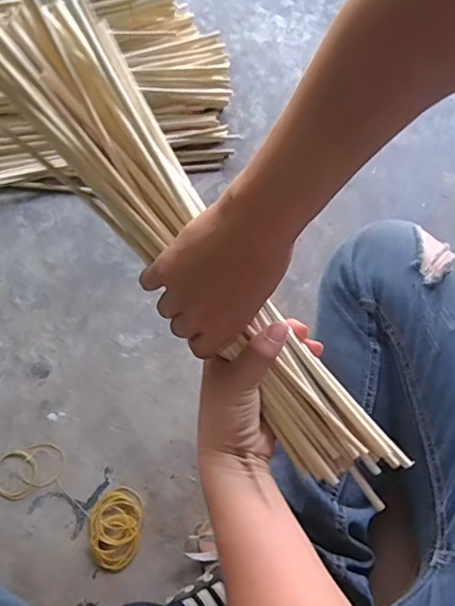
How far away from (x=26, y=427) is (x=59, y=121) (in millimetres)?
357

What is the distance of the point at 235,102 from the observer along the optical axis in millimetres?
837

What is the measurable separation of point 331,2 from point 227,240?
78.5cm

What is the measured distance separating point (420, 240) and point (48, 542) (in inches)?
19.73

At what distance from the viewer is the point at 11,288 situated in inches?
26.32

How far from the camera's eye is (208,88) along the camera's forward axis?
78.9cm

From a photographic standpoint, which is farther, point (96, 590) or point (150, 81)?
point (150, 81)

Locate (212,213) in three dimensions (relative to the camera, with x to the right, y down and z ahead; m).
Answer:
(-0.011, -0.061, 0.366)

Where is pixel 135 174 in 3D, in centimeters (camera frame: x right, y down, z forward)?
(-7.2, -9.9, 41.4)

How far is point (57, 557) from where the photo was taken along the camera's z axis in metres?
0.536

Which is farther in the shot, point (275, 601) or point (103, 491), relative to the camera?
point (103, 491)

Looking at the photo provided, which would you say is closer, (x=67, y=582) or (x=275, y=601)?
(x=275, y=601)

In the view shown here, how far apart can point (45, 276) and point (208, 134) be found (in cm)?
31.6

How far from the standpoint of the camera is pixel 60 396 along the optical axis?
612 mm

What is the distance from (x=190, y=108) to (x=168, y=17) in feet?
0.448

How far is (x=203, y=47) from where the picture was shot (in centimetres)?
78.2

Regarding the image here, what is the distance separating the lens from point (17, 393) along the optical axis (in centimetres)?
60.7

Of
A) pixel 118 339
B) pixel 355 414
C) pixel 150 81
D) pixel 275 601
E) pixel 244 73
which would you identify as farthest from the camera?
pixel 244 73

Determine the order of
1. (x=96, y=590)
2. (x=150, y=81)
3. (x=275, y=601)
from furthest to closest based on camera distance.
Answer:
(x=150, y=81) > (x=96, y=590) > (x=275, y=601)

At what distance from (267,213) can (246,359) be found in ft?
0.393

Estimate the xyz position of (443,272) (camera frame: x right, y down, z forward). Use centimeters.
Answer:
(21.1, -2.9, 53.1)

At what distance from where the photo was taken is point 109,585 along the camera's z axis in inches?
20.60

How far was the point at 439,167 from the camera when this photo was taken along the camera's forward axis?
82.4cm
